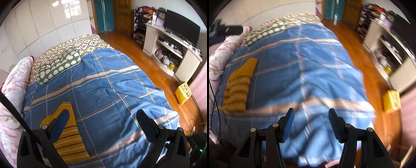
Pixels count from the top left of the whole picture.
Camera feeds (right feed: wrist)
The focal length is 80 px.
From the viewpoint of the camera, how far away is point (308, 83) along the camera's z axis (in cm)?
27.5

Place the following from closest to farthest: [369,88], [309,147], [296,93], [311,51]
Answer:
[309,147] < [296,93] < [311,51] < [369,88]

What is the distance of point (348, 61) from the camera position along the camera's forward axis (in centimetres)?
36.3

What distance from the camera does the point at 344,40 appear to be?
1.33 metres

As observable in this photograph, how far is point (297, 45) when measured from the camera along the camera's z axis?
373mm

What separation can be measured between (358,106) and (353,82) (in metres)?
0.11

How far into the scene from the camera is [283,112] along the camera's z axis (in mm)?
235

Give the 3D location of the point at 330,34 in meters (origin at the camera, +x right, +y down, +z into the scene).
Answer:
(0.151, -0.418, 0.493)

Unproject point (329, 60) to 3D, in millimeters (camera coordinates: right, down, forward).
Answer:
(84, -131, 350)

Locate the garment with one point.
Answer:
[239,85]

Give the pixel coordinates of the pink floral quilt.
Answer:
[220,54]

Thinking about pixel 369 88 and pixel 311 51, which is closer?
pixel 311 51

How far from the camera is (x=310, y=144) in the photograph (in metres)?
0.19

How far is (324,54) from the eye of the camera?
36.9 cm

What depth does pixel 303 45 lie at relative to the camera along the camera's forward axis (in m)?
0.38

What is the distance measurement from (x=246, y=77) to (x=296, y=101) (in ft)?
0.89

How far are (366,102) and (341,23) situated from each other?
9.318ft

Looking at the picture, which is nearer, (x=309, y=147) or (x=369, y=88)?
(x=309, y=147)

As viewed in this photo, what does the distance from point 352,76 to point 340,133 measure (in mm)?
312
